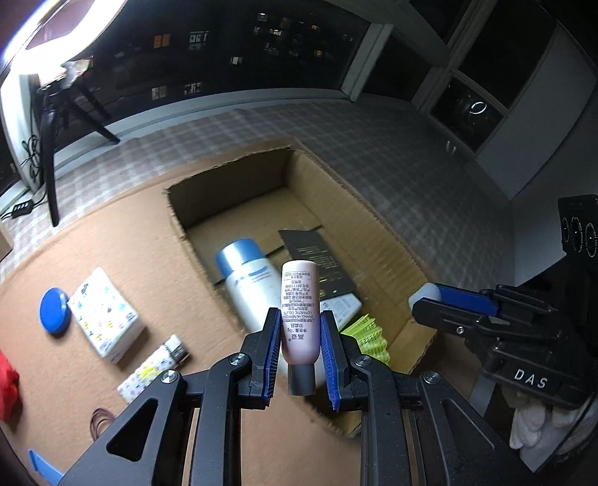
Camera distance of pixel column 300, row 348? Around 0.104 metres
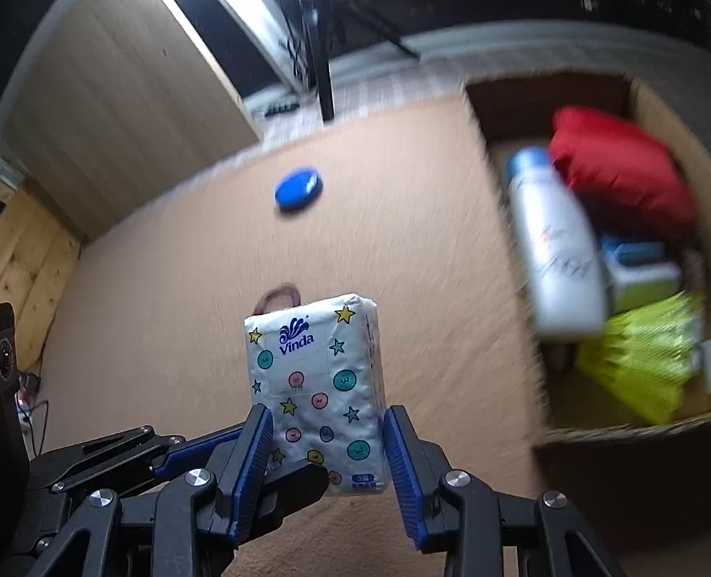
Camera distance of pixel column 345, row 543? Around 0.148 metres
